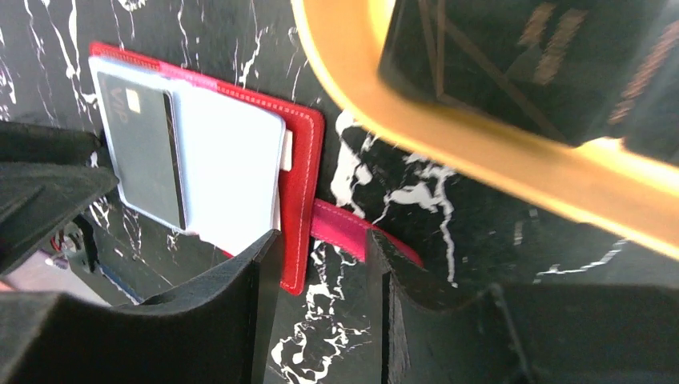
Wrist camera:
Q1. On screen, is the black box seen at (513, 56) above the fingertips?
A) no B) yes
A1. B

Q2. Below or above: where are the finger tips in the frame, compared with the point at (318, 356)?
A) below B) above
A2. B

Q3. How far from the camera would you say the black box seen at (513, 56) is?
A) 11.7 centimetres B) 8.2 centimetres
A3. B

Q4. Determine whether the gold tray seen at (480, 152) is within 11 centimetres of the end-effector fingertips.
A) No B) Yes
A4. B

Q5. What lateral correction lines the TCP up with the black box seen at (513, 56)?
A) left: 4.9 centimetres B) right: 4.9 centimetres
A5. B

